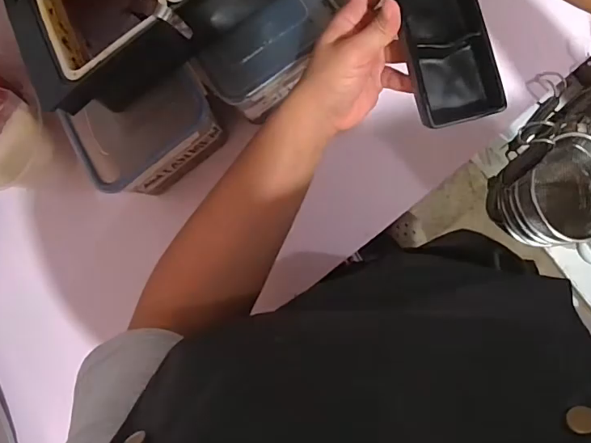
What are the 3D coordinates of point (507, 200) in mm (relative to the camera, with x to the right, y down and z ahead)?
(271, -22, 596)

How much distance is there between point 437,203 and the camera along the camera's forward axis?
4.271 feet

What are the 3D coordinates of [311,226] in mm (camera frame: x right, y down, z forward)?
(16, 4, 487)

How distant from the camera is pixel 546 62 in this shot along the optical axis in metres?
0.467

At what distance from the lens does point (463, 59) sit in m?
0.344

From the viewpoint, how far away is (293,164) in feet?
1.197

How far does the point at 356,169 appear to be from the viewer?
0.484m

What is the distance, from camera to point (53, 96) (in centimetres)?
31.0

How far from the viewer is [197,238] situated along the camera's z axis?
355mm

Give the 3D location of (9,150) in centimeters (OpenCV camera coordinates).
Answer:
(-27.8, -5.2, 41.4)

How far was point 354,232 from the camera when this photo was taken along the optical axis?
48.3cm

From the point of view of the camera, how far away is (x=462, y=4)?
339 mm
